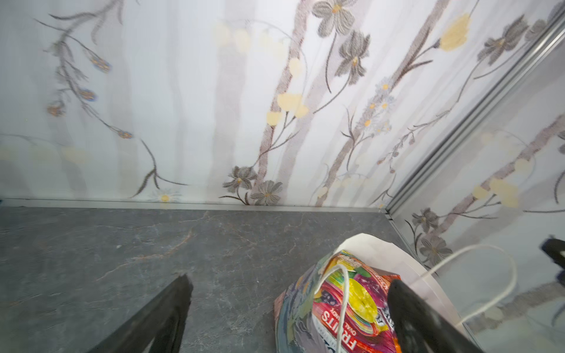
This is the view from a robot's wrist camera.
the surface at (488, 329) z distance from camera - 596 mm
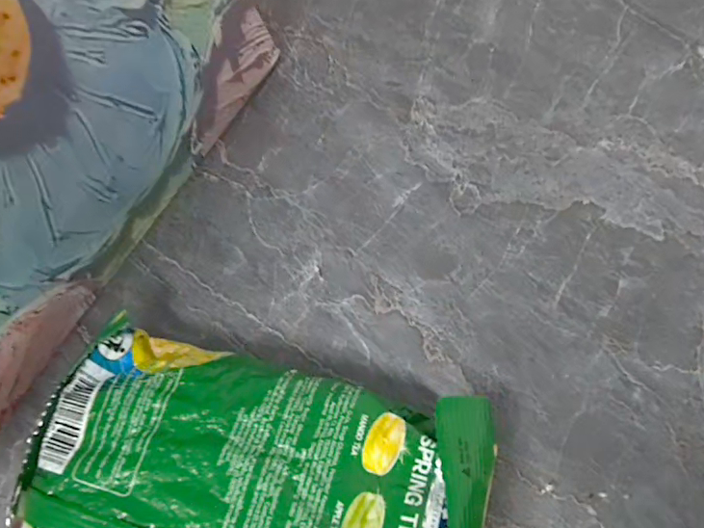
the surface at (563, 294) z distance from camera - 209 mm
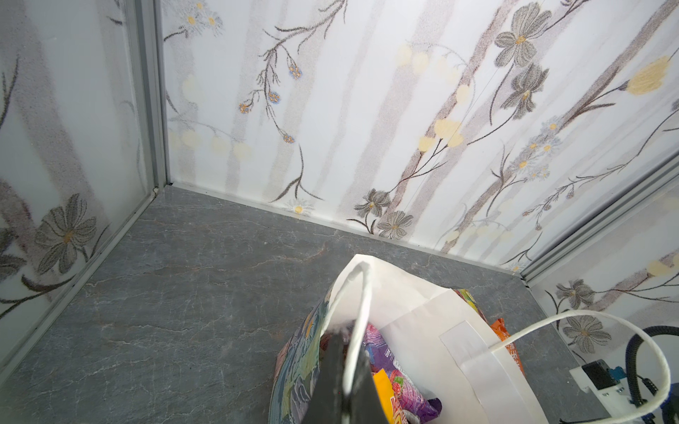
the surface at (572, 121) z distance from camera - 558 mm
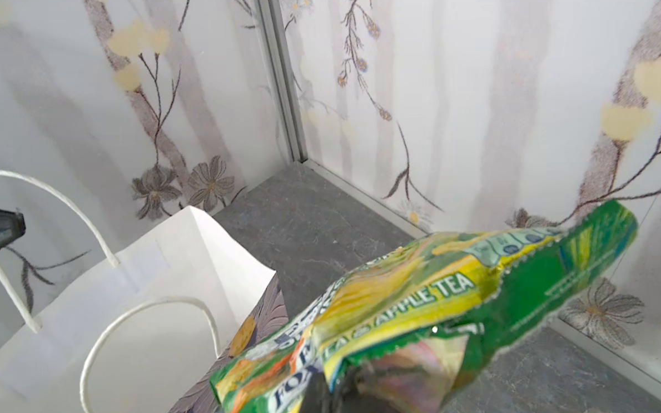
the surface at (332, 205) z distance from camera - 720 mm
